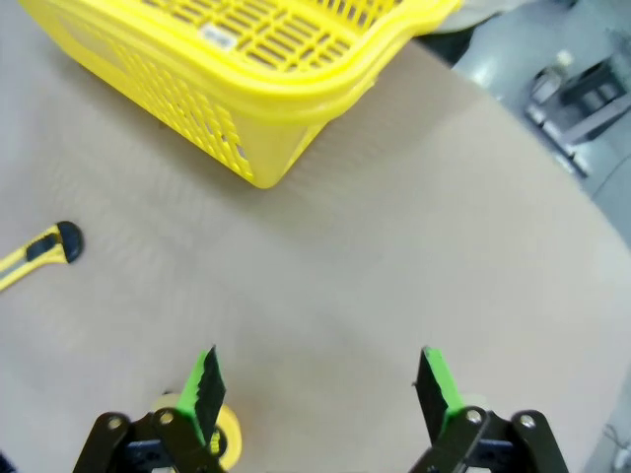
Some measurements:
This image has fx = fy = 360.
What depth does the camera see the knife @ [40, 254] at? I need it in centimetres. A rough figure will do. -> 23
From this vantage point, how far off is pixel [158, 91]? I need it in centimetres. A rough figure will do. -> 18
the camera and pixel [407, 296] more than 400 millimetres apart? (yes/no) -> No
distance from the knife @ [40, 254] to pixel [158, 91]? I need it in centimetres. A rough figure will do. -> 17
